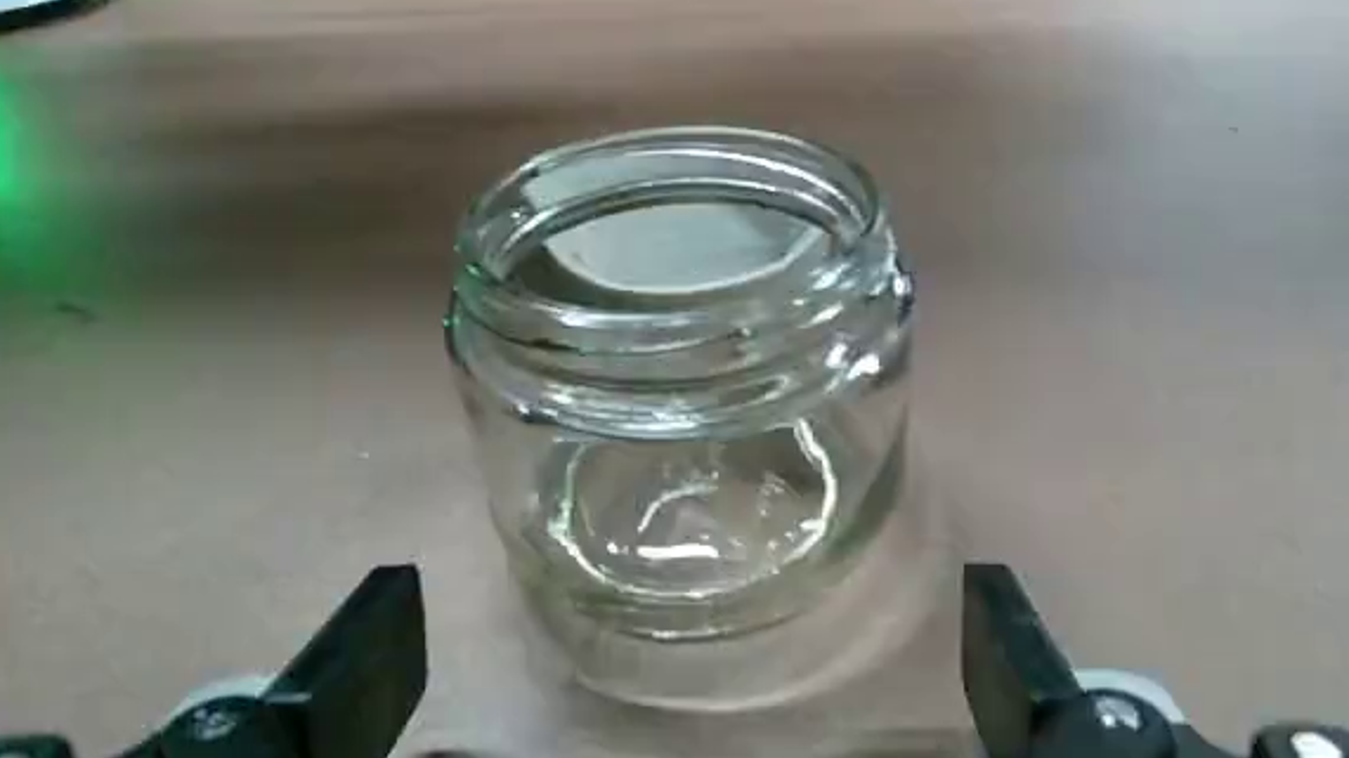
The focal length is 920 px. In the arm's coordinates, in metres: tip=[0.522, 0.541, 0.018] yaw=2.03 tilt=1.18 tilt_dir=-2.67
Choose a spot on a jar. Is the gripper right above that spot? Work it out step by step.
Jar: pixel (681, 310)
Spot straight below the gripper: (705, 636)
Error right in the image ≈ -0.004 m
Error up in the image ≈ 0.048 m
Image right, in the arm's axes = (cos(yaw), sin(yaw)) = (cos(2.03), sin(2.03)) = (-0.443, 0.896)
Image up, in the arm's axes = (-sin(yaw), cos(yaw)) = (-0.896, -0.443)
Move = error right * image right + error up * image up = -0.004 * (-0.443, 0.896) + 0.048 * (-0.896, -0.443) = (-0.041, -0.025) m
Goal = tip + move = (0.522, 0.541) + (-0.041, -0.025) = (0.481, 0.516) m
Length of the move = sqrt((-0.041)^2 + (-0.025)^2) = 0.048 m
Lined up (within 0.02 m)? 0.048 >= 0.02, so no
